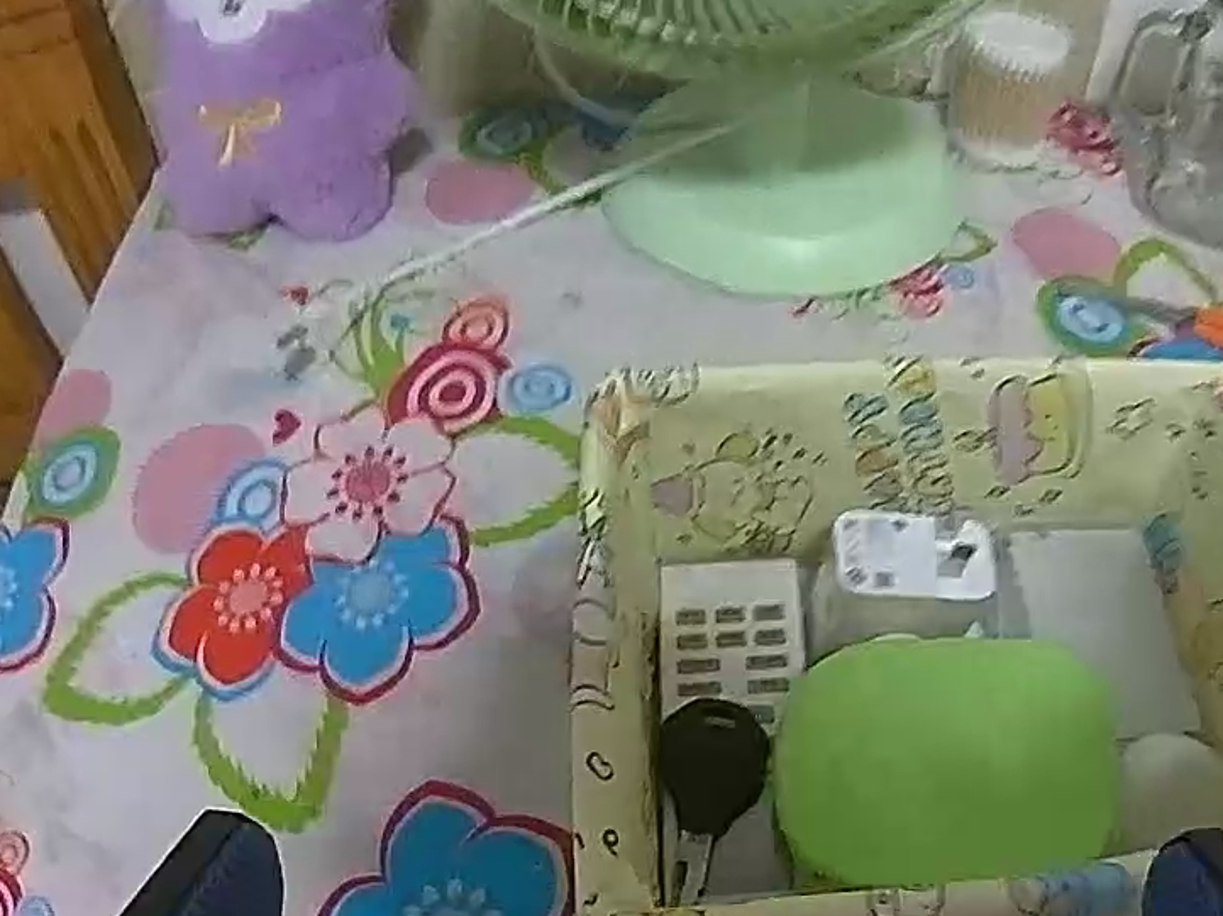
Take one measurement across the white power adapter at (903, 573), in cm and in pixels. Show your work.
Physical span ~ 3.5 cm
Opposite edges: (896, 512), (911, 635)
Span in pixels = sqrt((911 - 896)**2 + (635 - 512)**2) = 124 px
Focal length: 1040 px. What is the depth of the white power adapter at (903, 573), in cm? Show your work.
Depth = focal length * physical span / span in pixels = 1040 * 3.5 / 124 = 29.4 cm
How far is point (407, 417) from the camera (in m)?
0.406
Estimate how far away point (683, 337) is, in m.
0.433
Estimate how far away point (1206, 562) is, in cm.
29.4
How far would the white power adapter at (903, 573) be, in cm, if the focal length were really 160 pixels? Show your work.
Depth = focal length * physical span / span in pixels = 160 * 3.5 / 124 = 4.5 cm
